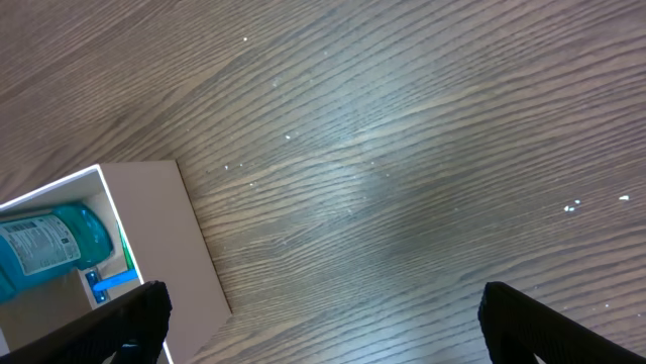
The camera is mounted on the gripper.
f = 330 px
**What's the lateral misalignment of the bottle relative to the jaws? Measure in inches. A rough figure will do.**
Should be 11in left.

**What is the depth gap between the gripper fingertips and the bottle, along the approach direction only? Measure in inches. A rough figure will do.**
Roughly 8in ahead of the tips.

